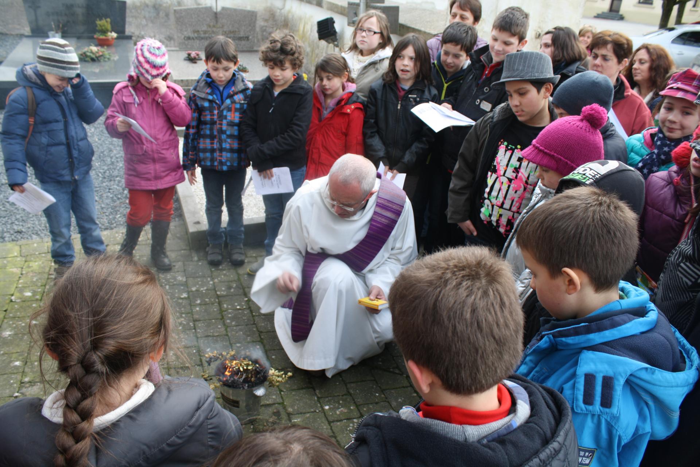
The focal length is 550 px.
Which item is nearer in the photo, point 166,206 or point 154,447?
point 154,447

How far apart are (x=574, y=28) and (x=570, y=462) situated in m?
9.11

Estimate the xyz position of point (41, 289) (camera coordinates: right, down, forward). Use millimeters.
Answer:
(-2428, 444, 4336)

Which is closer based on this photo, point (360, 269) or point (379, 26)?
point (360, 269)

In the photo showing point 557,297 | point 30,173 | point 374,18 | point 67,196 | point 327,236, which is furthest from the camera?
point 30,173

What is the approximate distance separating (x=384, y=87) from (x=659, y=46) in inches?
111

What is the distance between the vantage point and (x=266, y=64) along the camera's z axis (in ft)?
14.9

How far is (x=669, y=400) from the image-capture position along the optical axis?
1.68m

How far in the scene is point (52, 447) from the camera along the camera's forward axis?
1414 mm

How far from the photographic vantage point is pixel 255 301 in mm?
3748

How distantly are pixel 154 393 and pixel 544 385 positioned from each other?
1.09 meters

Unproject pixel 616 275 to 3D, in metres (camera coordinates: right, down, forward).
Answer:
(0.88, 0.14, 1.81)

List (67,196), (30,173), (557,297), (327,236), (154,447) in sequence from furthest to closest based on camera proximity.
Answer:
(30,173), (67,196), (327,236), (557,297), (154,447)

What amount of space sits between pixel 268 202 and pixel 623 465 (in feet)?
12.0

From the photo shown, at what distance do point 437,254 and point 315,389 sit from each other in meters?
2.28

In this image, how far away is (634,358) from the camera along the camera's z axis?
1.67m

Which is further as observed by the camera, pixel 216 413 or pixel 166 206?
pixel 166 206

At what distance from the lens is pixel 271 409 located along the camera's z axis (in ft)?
10.9

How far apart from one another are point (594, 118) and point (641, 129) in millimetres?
2279

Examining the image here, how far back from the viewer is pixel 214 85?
15.2 feet

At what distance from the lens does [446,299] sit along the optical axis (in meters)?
1.34

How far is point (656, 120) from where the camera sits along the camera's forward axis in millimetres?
4172

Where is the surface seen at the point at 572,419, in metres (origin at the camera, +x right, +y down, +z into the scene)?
(0.68, 0.56, 1.67)
